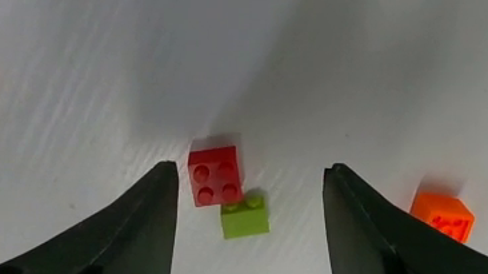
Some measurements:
In camera terms, the target is the lime-green brick @ (244, 214): what left/right, up/down and forward/back move should the red brick @ (215, 177) make to get there?
0.4 in right, 0.5 in down and 0.2 in forward.
Is the lime-green brick @ (244, 214) slimmer than 1.6 in?
1. No
2. Yes
2. Yes
